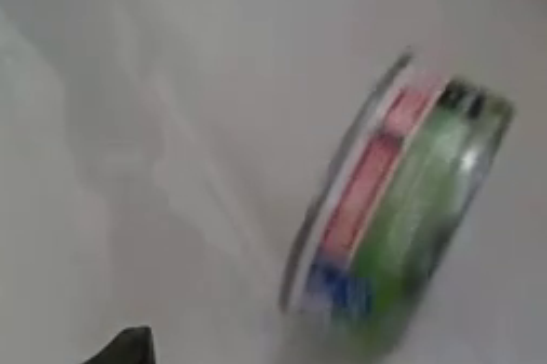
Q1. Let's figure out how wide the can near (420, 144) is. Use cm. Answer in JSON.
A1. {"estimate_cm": 3.1}

